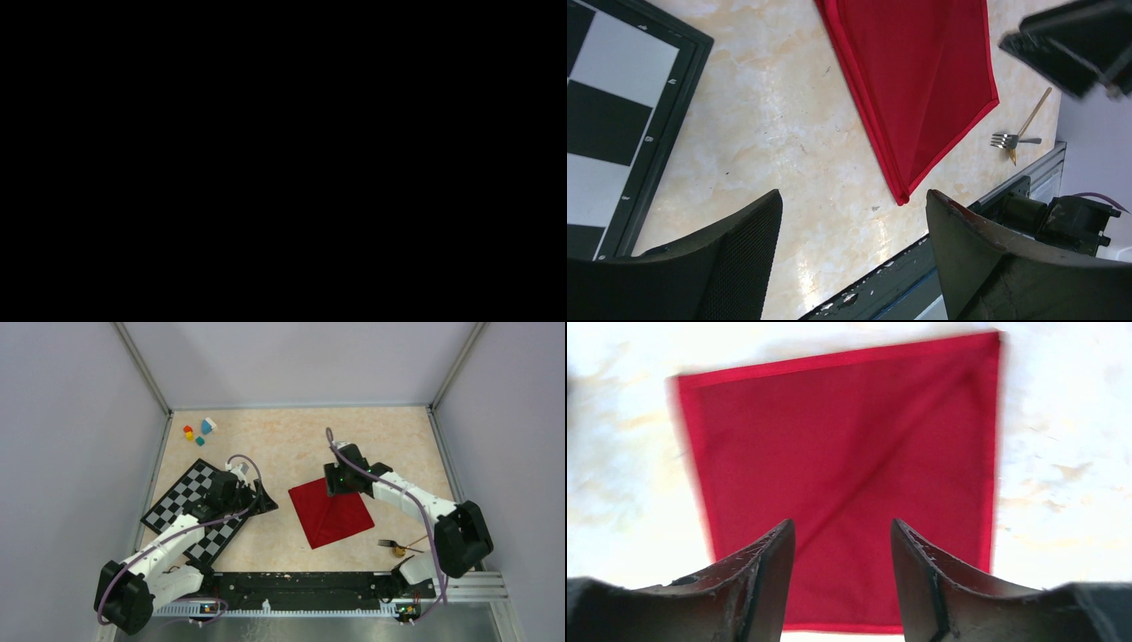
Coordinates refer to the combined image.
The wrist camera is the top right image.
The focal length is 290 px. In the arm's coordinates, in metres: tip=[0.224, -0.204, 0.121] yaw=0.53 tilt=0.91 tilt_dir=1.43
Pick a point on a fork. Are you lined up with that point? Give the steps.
Fork: at (1011, 141)
Going straight down, the gripper lands at: (769, 162)
Gap right in the picture ≈ 0.405 m
Gap up in the picture ≈ -0.013 m (measured parallel to the ground, though from here the point appears above the landing spot)
Picture right, in the arm's axes = (cos(yaw), sin(yaw)) = (cos(0.53), sin(0.53)) = (0.863, 0.506)
Picture up, in the arm's axes = (-sin(yaw), cos(yaw)) = (-0.506, 0.863)
Move = gap right × picture right + gap up × picture up = 0.405 × (0.863, 0.506) + (-0.013) × (-0.506, 0.863) = (0.356, 0.194) m
Target = tip + move = (0.224, -0.204) + (0.356, 0.194) = (0.580, -0.010) m
Distance to move = √(0.356² + 0.194²) = 0.405 m
Lined up (within 0.02 m)? 0.405 ≥ 0.02, so no
